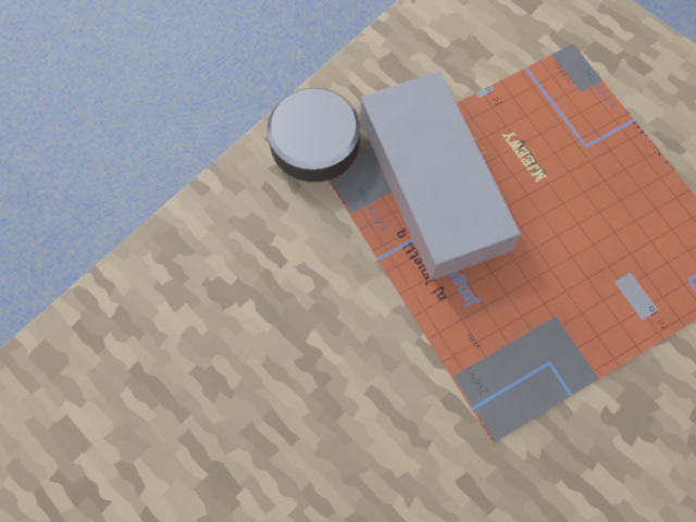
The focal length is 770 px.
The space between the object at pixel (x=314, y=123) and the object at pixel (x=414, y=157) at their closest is 0.7 cm.
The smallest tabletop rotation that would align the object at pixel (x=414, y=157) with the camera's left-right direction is 69°.
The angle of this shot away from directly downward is 20°.
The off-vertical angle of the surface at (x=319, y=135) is 90°.
